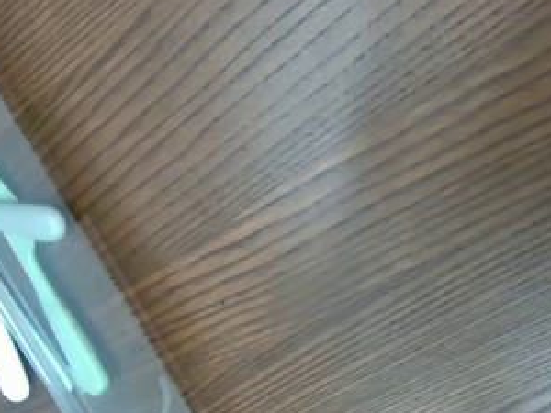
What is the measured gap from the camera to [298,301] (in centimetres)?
33.6

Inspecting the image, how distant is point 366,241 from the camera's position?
1.046 feet

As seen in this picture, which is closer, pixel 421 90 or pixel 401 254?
pixel 421 90

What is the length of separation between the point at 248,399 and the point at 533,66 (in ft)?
0.79

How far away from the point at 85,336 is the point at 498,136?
253mm

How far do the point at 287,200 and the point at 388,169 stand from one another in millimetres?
56

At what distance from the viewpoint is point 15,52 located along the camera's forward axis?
336 millimetres

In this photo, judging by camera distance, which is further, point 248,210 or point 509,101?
point 248,210

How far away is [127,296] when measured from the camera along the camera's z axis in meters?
0.36

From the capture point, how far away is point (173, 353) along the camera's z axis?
0.36 metres

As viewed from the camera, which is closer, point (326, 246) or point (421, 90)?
point (421, 90)

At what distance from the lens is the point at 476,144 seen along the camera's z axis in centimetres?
29.4

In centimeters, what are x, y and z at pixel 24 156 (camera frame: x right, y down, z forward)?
(-14.5, -2.9, 34.0)

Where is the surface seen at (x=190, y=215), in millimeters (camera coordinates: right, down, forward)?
(-49, 5, 337)

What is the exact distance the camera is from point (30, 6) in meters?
0.33

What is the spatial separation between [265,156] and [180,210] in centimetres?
5.9

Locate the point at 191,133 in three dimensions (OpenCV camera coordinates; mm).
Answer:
(-46, -40, 325)

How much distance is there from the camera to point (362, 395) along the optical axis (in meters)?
0.34

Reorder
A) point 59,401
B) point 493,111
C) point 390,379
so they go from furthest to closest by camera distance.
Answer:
point 390,379 > point 493,111 > point 59,401

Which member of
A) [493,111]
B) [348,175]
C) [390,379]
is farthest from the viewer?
[390,379]

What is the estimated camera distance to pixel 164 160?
0.33 meters

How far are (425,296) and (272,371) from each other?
3.94 inches
